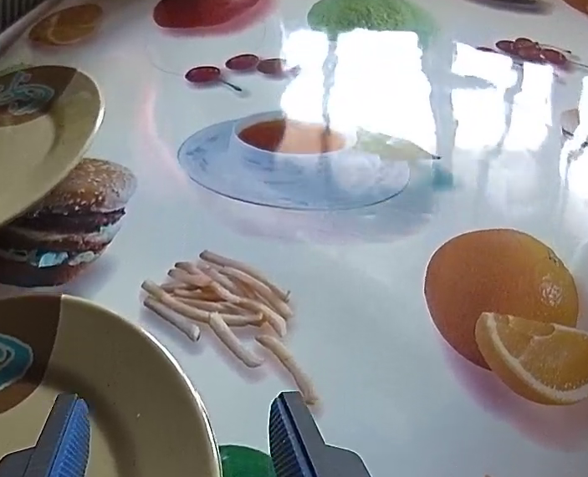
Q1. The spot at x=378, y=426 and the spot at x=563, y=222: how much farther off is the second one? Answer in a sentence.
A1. Depth difference is 4.9 centimetres.

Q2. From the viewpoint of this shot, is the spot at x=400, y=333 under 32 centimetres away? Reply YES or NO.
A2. YES

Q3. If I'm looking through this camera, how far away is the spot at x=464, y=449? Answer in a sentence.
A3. It's about 15.0 centimetres away.

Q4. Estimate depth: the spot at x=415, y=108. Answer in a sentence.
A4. The camera is 25.9 centimetres from the spot at x=415, y=108.

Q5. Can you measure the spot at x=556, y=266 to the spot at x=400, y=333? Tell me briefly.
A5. Estimated: 7.6 centimetres.

